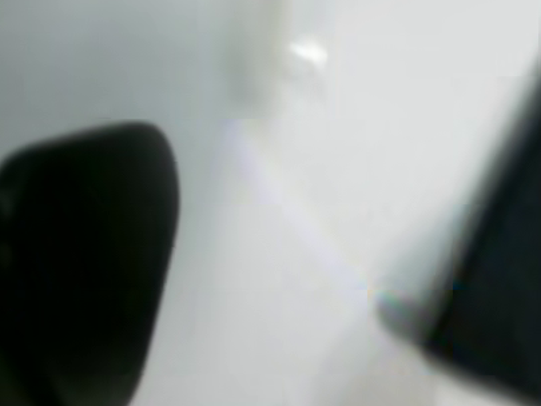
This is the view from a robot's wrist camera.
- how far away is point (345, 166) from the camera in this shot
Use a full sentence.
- The distance between the lens and point (345, 166) is 22.6 centimetres.
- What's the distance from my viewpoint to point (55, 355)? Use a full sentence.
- The camera depth at point (55, 355) is 8.1 centimetres.
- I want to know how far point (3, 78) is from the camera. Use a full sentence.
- The camera is separated from point (3, 78) by 25.2 centimetres.
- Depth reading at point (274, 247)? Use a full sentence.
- In this image, the depth of point (274, 247) is roughly 22.2 centimetres.
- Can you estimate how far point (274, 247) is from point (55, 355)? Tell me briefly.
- Straight-line distance, point (55, 355) to point (274, 247): 14.3 centimetres.
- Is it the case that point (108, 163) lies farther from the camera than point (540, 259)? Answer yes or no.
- No.
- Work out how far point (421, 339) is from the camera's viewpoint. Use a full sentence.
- Point (421, 339) sits 20.8 centimetres from the camera.
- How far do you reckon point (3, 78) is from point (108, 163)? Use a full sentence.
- The segment joining point (3, 78) and point (108, 163) has a length of 17.8 centimetres.
